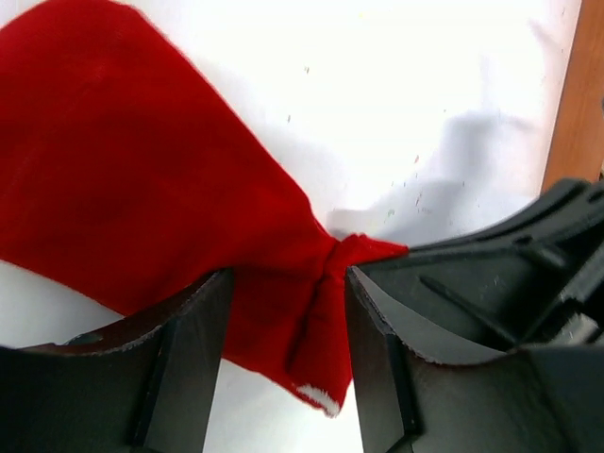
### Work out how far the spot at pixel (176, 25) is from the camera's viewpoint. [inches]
It's about 4.8 in away.

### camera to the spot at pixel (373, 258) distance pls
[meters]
Roughly 0.182 m from the viewpoint.

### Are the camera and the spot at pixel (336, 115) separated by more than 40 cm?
No

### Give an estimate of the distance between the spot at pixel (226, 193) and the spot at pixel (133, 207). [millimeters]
Just about 34 mm.

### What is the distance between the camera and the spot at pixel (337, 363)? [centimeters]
Depth: 17.6 cm.

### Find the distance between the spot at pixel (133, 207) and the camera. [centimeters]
Roughly 12.0 cm from the viewpoint.

